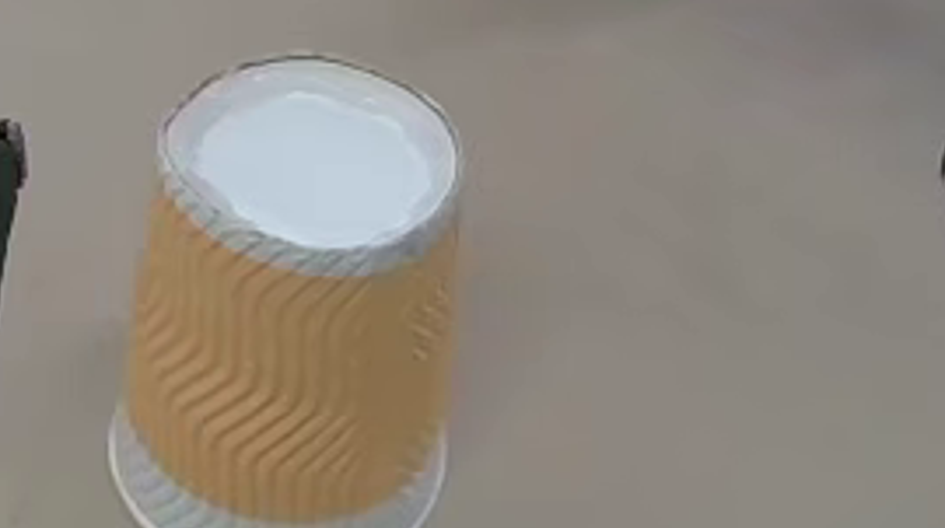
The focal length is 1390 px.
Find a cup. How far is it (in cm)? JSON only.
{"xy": [278, 431], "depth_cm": 23.9}
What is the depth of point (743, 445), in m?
0.299
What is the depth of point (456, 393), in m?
0.302
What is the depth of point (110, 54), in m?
0.381
